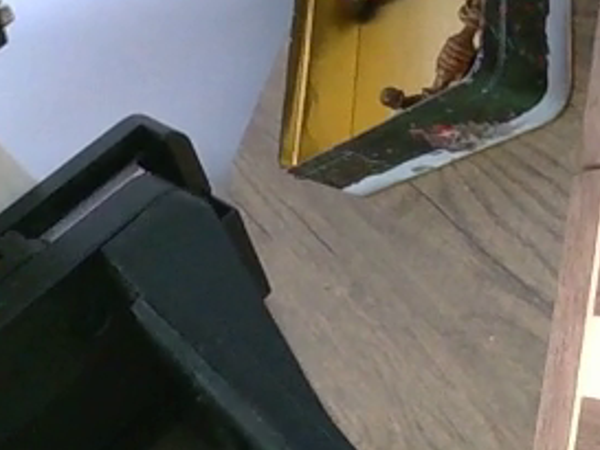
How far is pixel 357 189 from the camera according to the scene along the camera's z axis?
50.6 centimetres

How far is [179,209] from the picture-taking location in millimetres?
145

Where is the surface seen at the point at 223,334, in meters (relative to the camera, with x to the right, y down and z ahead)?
(-0.012, 0.017, 0.132)

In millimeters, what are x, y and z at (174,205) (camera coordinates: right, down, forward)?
(-21, -3, 145)

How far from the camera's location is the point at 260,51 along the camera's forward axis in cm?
73.3

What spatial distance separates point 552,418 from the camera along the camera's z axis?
324 mm

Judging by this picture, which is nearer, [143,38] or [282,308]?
[282,308]

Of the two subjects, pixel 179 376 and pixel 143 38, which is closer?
pixel 179 376

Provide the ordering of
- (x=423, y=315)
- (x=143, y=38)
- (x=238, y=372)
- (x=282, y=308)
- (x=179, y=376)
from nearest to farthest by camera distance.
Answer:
(x=238, y=372) < (x=179, y=376) < (x=423, y=315) < (x=282, y=308) < (x=143, y=38)

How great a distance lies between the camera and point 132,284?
5.42 inches

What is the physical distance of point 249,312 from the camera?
13.5 cm

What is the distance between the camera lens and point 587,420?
0.310 m

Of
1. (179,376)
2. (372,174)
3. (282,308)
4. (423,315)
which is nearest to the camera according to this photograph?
(179,376)

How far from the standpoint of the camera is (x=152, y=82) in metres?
0.710

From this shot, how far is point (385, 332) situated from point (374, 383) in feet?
0.092

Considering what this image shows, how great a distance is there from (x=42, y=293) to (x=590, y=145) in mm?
258

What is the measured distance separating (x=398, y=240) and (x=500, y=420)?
0.424ft

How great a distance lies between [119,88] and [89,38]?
0.157 feet

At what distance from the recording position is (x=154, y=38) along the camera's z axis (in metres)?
0.696

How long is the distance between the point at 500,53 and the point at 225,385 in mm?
277

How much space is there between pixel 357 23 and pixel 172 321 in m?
0.452

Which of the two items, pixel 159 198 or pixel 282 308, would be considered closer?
pixel 159 198

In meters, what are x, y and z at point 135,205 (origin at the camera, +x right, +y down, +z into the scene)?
(-0.028, -0.003, 0.146)
